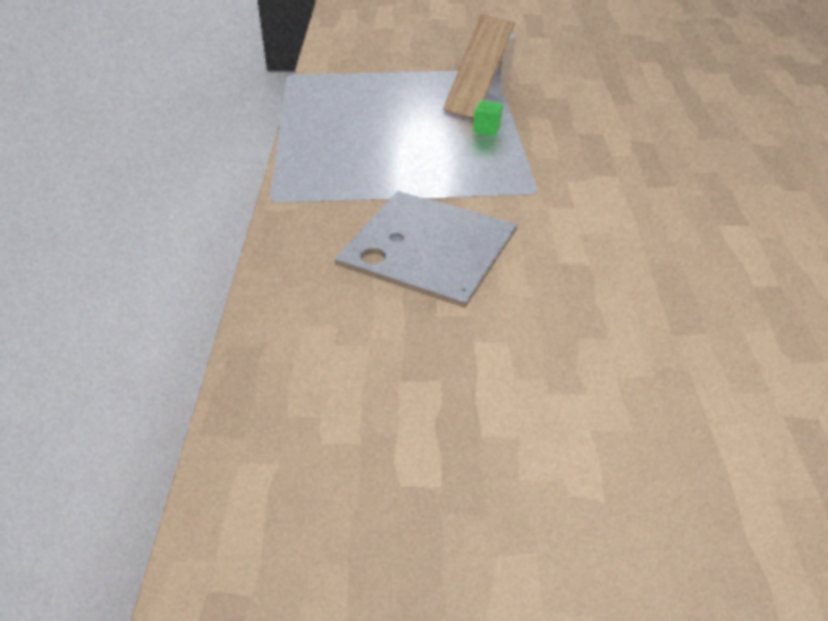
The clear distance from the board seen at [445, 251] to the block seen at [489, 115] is 191 mm.
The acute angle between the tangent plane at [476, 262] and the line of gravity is 90 deg.
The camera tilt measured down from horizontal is 43 deg.
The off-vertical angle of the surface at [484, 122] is 1 deg.
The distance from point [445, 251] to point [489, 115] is 287 mm.
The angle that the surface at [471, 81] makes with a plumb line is 47 deg.
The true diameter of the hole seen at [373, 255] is 29 mm.
